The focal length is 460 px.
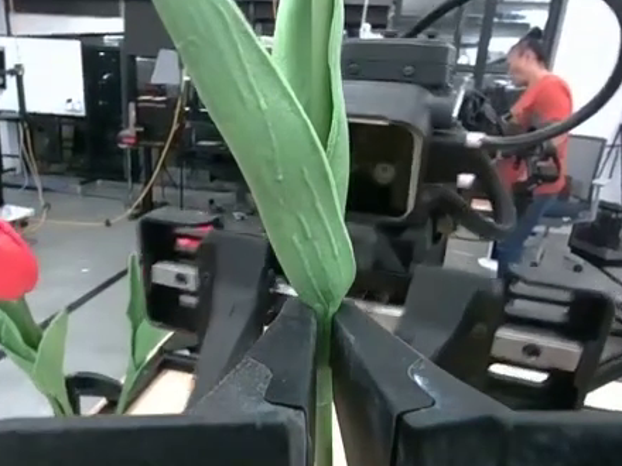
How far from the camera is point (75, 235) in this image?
388.1cm

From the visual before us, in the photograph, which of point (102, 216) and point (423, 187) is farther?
point (102, 216)

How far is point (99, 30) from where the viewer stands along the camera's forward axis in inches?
196.83

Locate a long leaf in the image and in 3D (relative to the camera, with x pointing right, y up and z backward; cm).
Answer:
[276,140], at (-0.7, 1.8, -9.1)

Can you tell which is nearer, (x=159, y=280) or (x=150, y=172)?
(x=159, y=280)

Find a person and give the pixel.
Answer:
[530,112]

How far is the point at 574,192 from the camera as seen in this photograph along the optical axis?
4013 mm

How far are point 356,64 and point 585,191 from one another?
4408 millimetres

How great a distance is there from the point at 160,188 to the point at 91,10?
2.201m

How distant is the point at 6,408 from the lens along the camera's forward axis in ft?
5.711

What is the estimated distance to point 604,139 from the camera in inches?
154.11

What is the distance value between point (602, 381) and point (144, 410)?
0.576 m

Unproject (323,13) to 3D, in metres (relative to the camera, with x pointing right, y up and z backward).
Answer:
(0.002, 0.048, -0.101)

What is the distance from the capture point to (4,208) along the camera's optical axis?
3.950 m

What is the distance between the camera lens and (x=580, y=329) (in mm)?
165

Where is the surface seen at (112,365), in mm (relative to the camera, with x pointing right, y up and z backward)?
(-961, -638, -2127)

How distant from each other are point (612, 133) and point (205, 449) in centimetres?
513.8

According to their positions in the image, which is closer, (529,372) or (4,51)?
(529,372)

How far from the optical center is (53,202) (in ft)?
15.309
